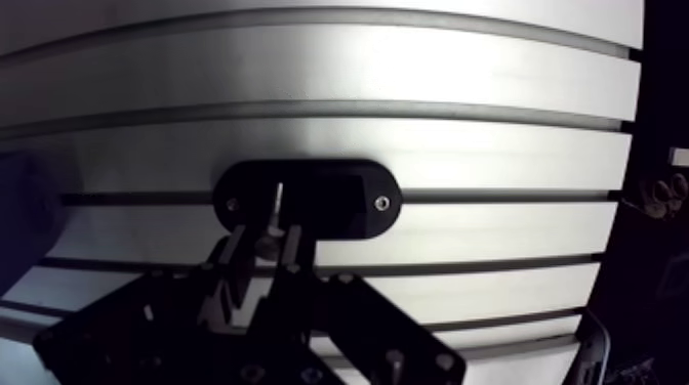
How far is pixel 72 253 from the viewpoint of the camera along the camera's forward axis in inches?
9.12

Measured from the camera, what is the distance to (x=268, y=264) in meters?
0.240

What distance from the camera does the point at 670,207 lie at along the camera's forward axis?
1.241m

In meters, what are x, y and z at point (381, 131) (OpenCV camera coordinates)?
(0.022, -0.038, 0.208)

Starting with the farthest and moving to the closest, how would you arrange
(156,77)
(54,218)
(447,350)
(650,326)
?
(650,326)
(54,218)
(156,77)
(447,350)

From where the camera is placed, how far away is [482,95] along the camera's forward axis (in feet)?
0.661

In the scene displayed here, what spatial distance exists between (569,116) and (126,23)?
0.885 ft

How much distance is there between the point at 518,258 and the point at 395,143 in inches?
4.64

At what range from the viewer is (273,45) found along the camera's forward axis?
0.189 metres

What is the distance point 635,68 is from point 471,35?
124 mm

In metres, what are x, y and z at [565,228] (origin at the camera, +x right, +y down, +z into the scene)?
(0.154, 0.017, 0.237)

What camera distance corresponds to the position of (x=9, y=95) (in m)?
0.186

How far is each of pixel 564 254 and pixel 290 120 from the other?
205mm

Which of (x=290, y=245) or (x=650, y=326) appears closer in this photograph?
(x=290, y=245)

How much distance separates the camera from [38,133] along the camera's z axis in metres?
0.202

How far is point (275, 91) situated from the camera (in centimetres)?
19.8

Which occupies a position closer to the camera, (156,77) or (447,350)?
(447,350)

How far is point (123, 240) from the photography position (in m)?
0.229

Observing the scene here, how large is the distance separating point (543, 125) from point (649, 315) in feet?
7.122

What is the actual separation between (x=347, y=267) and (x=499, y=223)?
10.1cm

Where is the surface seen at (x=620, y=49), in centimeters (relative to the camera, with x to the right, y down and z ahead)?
(18.6, -10.2, 19.7)

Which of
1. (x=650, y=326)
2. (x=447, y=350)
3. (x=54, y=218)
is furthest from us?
(x=650, y=326)

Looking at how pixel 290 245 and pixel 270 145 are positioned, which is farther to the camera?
pixel 270 145
